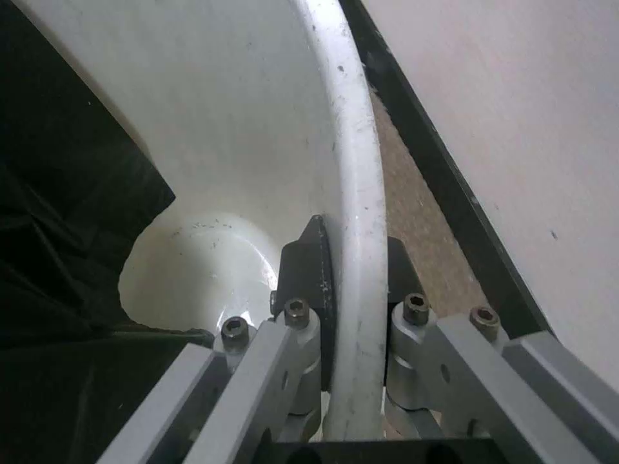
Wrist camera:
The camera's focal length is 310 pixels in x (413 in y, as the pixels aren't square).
point (425, 168) z-depth: 0.455 meters.
point (396, 216) depth: 0.439 meters.
camera proximity point (406, 104) vs point (149, 48): Point (149, 48).
distance from camera to point (393, 186): 0.451 meters.
point (393, 98) observed depth: 0.466 meters.
point (431, 261) depth from viewpoint: 0.425 meters.
